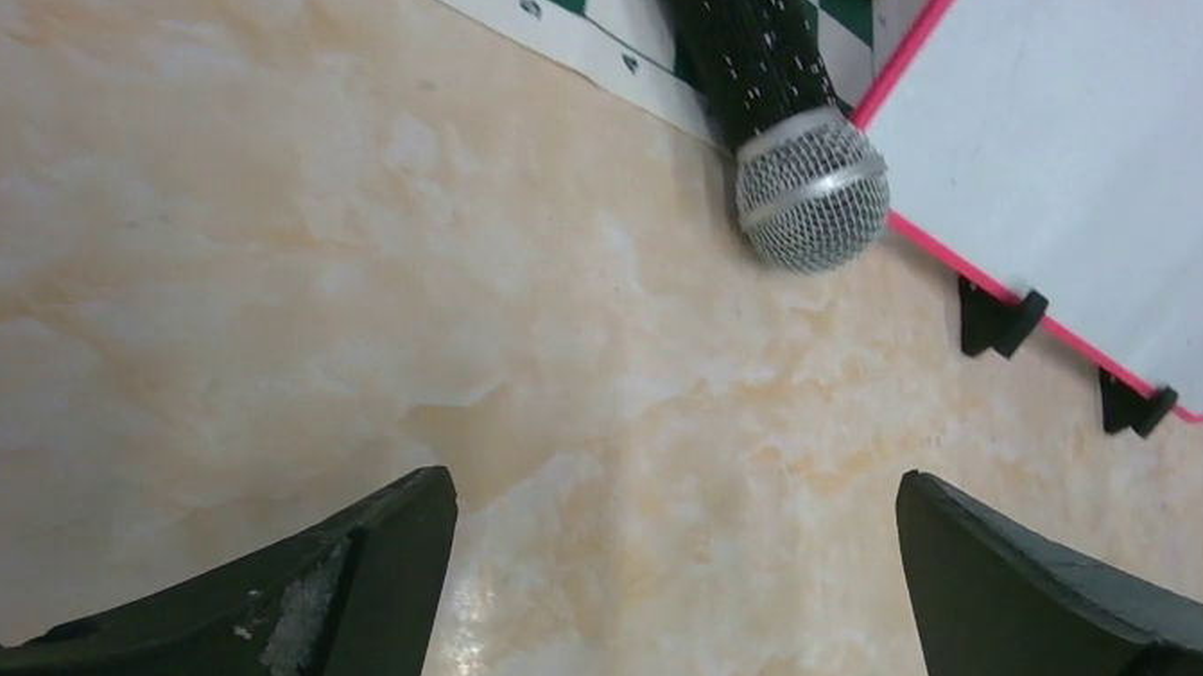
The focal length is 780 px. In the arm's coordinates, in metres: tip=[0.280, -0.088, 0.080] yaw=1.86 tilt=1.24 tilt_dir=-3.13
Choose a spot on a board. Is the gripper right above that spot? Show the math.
Board: pixel (1139, 119)
Spot straight below the gripper: (506, 522)
Offset right in the picture ≈ 0.225 m
Offset up in the picture ≈ 0.172 m
Picture right, in the arm's axes = (cos(yaw), sin(yaw)) = (cos(1.86), sin(1.86)) = (-0.285, 0.958)
Picture up, in the arm's axes = (-sin(yaw), cos(yaw)) = (-0.958, -0.285)
Move = offset right · picture right + offset up · picture up = 0.225 · (-0.285, 0.958) + 0.172 · (-0.958, -0.285) = (-0.229, 0.167) m
Target = tip + move = (0.280, -0.088) + (-0.229, 0.167) = (0.051, 0.079) m
Length of the move = √((-0.229)² + 0.167²) = 0.283 m
Lined up (within 0.02 m)? 0.283 ≥ 0.02, so no
